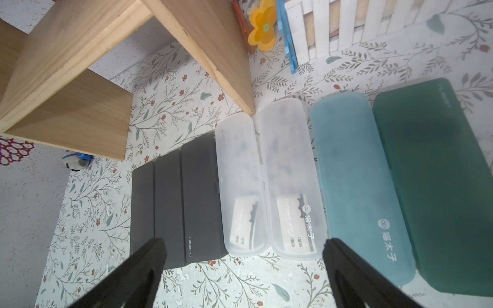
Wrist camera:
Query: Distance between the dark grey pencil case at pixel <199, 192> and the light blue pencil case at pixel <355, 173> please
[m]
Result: 0.245 metres
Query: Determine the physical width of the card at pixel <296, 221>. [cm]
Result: 4.1 centimetres
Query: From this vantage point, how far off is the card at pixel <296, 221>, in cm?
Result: 24.4 centimetres
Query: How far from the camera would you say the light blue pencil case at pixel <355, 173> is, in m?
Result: 0.223 metres
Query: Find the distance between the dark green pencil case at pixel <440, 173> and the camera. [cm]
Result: 17.8 centimetres
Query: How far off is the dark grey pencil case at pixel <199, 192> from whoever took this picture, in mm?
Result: 313 millimetres
